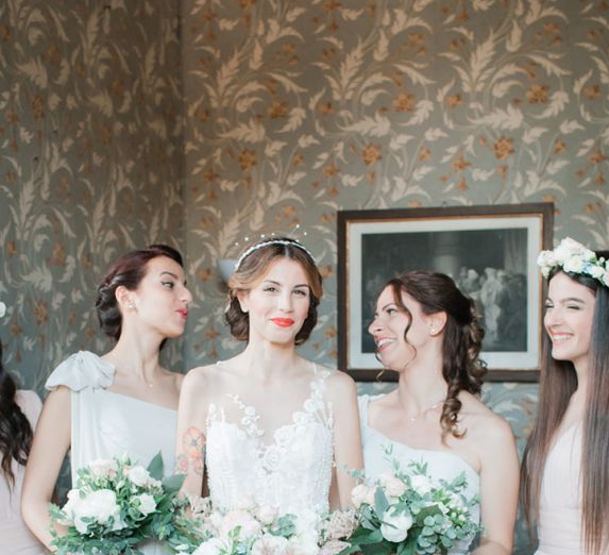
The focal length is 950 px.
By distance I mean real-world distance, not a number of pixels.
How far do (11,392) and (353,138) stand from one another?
247 cm

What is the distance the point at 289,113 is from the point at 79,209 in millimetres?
1427

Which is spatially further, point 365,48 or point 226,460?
point 365,48

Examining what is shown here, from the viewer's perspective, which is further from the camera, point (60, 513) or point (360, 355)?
point (360, 355)

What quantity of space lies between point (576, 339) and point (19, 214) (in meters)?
1.98

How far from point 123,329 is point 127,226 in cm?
151

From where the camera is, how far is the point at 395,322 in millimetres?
2826

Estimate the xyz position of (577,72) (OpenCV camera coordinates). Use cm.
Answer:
(126, -95, 448)

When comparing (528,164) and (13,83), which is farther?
(528,164)

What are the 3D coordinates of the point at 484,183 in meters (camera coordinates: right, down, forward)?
(0.86, -0.45, 4.59)

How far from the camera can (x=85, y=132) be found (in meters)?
3.97

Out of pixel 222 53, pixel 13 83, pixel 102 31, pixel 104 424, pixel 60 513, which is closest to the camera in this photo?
pixel 60 513

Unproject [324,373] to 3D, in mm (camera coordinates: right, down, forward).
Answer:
(54, 259, 2565)

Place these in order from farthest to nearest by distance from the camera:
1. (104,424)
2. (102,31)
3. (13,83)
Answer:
(102,31) > (13,83) > (104,424)

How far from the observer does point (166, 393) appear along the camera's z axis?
113 inches

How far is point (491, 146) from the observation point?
4.58 m

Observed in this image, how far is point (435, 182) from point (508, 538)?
2394 millimetres

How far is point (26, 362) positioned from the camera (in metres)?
3.45

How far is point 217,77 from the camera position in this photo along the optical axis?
16.4 ft

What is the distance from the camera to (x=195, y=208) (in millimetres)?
5012

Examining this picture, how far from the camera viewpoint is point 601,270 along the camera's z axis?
104 inches

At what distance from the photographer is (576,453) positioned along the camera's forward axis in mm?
2638

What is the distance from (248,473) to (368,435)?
0.52 metres
